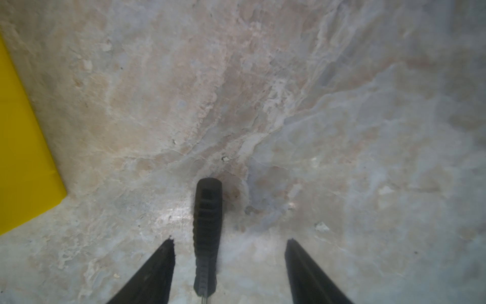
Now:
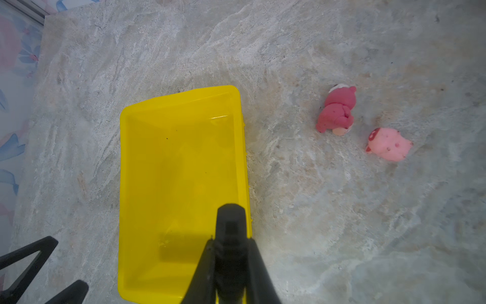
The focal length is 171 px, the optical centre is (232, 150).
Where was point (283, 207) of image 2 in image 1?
[88, 54]
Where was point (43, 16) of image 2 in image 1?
out of view
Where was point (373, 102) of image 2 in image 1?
out of view
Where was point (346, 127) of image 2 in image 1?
out of view
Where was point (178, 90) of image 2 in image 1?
out of view
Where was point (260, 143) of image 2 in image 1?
out of view
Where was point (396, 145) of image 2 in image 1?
out of view
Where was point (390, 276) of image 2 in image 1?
[318, 148]
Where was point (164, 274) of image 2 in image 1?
out of view
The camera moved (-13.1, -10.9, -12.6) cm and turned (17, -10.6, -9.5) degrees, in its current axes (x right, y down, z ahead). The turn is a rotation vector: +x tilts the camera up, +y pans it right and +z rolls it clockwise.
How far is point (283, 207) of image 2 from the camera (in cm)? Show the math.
Same point in image 1: (88, 54)
Lens distortion: small, but non-square pixels can throw off triangulation
Estimated depth ≈ 25.1 cm
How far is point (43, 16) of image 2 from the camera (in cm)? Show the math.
Same point in image 1: out of view, so can't triangulate
Estimated depth ≈ 46.3 cm
